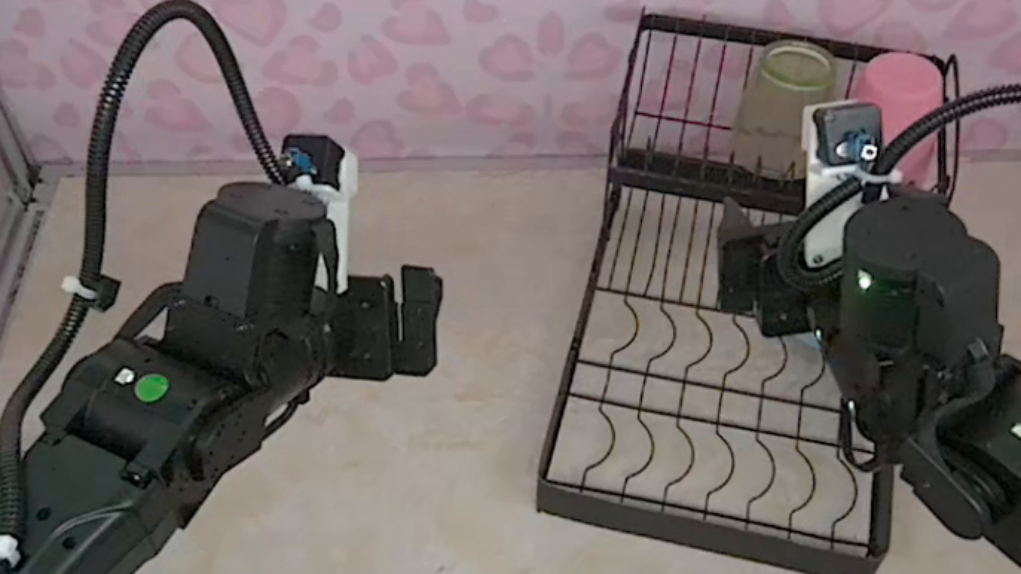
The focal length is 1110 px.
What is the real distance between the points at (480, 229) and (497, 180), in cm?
7.4
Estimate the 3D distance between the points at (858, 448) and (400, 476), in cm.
40.7
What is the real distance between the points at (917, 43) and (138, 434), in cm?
93.4
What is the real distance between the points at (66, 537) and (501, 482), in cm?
55.3
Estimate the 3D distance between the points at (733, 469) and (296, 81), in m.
0.593
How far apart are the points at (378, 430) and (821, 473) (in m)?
0.396
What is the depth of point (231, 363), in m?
0.553
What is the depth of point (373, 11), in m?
1.110
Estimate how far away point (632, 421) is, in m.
1.000
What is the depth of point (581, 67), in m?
1.165
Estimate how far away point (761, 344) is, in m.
1.070
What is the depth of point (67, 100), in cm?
119.1
